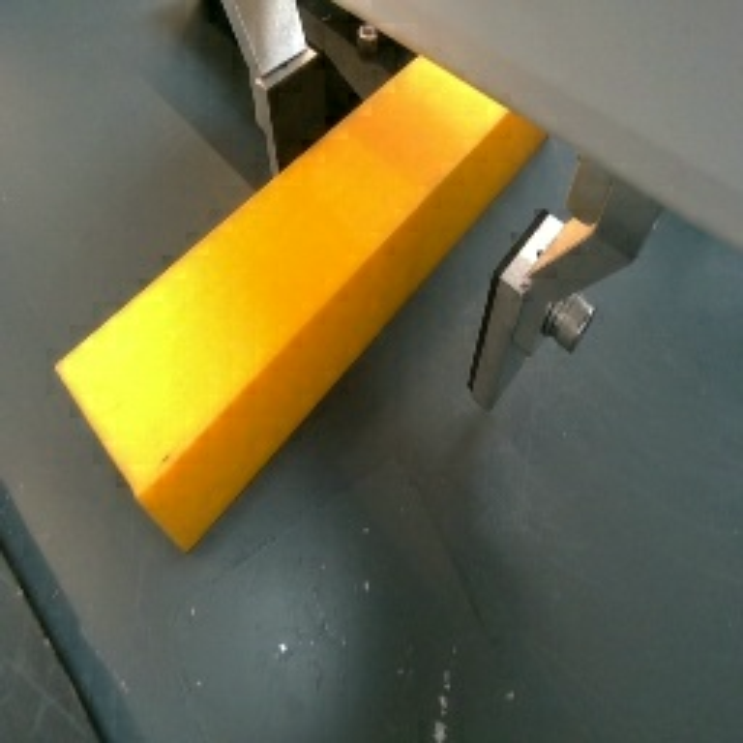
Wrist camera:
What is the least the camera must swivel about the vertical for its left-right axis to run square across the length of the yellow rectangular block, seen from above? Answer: 39°
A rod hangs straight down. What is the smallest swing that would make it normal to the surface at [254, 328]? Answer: 0°
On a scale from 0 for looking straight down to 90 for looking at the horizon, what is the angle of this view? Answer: 31°
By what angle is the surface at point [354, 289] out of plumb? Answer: 1°
